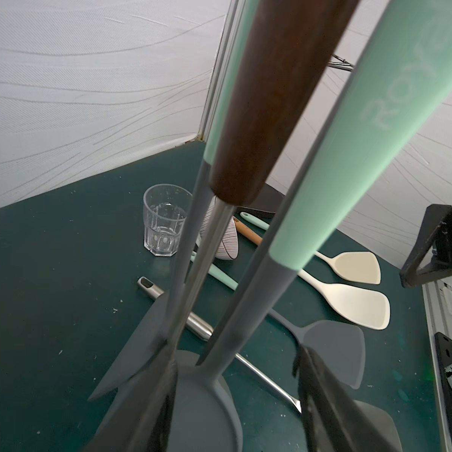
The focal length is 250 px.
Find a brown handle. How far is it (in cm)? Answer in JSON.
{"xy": [296, 32], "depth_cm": 5.1}
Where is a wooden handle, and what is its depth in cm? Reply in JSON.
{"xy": [240, 226], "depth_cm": 52.2}
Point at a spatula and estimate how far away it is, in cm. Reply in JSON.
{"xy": [356, 266], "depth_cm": 54.0}
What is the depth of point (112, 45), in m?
0.413
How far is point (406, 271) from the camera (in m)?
0.210
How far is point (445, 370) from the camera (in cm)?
44.6
